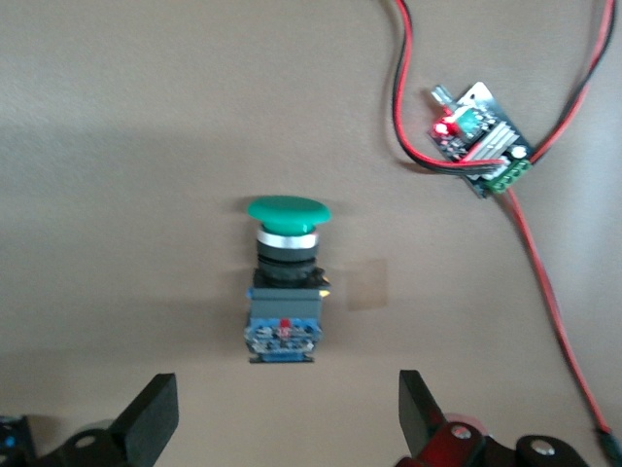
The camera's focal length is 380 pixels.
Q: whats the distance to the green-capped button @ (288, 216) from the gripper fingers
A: 0.072 meters
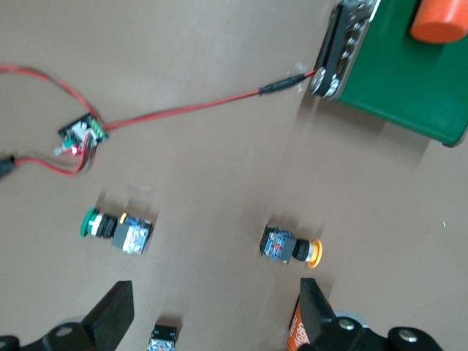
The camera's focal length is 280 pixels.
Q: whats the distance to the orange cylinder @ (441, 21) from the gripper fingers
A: 0.301 meters
